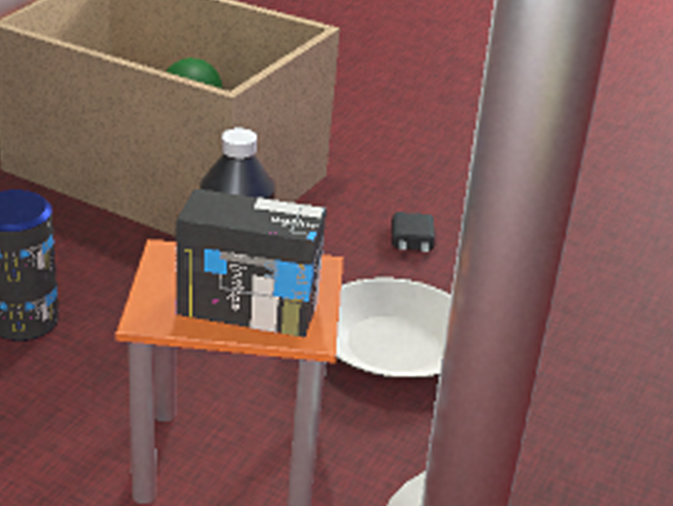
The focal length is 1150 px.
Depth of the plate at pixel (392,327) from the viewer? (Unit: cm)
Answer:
~105.7 cm
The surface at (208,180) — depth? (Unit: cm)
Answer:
~102.6 cm
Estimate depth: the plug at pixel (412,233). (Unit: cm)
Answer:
~117.3 cm
